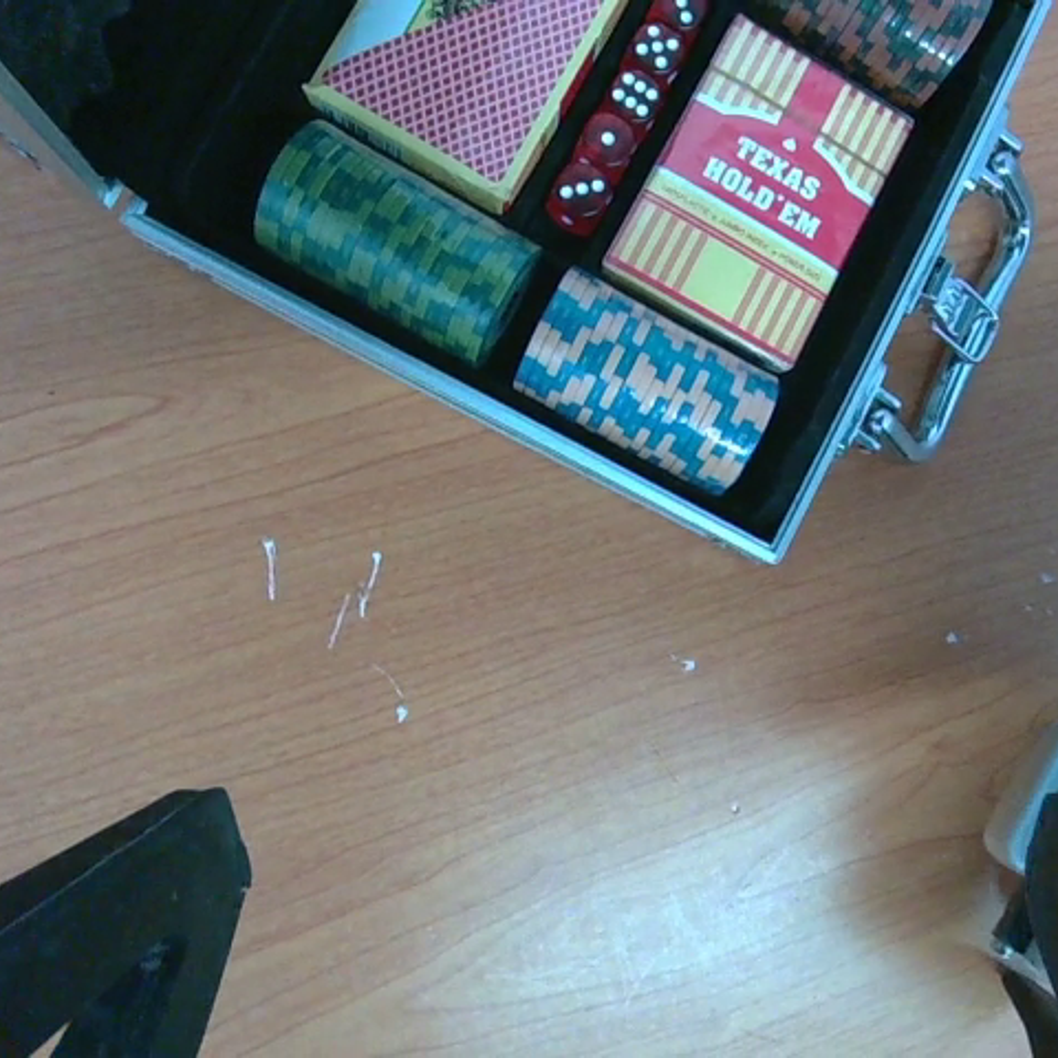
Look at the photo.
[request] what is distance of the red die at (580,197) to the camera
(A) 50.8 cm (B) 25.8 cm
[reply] B
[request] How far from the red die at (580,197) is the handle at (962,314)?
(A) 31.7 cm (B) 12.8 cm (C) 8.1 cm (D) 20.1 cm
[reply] B
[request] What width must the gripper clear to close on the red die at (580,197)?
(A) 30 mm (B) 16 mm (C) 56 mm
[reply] B
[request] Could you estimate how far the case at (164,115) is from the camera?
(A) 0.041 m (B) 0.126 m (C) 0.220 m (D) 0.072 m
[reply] C
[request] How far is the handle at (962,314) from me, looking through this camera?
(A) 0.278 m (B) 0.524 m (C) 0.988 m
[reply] A
